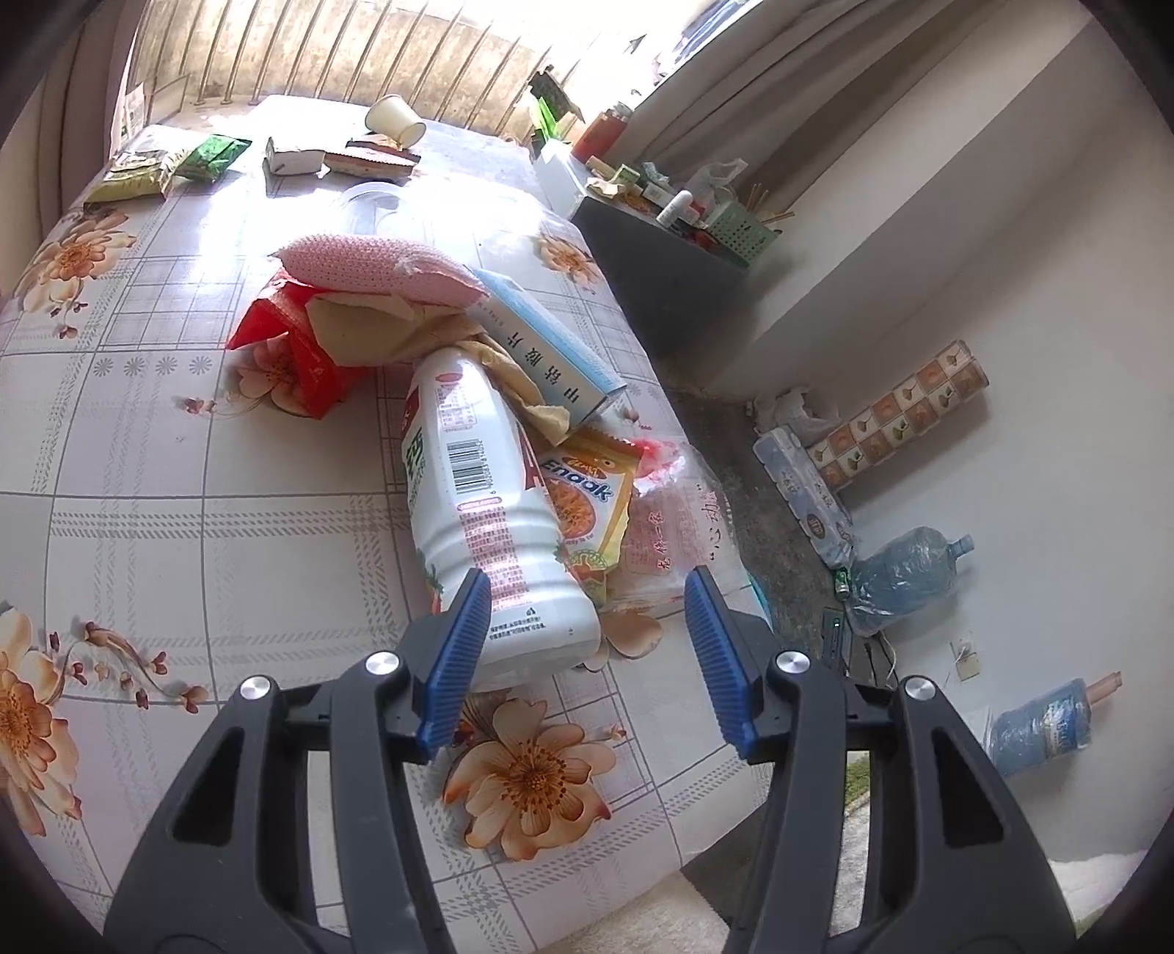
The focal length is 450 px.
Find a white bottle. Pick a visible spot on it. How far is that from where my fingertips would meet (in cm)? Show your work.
Where the fingertips would meet: pixel (590, 586), depth: about 13.1 cm
White bottle: pixel (478, 501), depth: about 16.7 cm
Forward = object depth - fingertip depth = 16.7 - 13.1 = 3.6 cm
Right of the fingertips: about -4.2 cm
Down from the fingertips: about -2.2 cm
Distance = sqrt(forward^2 + right^2 + down^2) = sqrt(3.6^2 + (-4.2)^2 + (-2.2)^2) = 6.0 cm
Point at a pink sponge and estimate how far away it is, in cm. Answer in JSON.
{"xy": [336, 263], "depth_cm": 17.6}
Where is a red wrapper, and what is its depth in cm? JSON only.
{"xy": [275, 312], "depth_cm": 18.0}
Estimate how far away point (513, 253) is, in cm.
39.4
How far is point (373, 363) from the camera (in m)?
0.211
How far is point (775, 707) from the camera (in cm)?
6.8
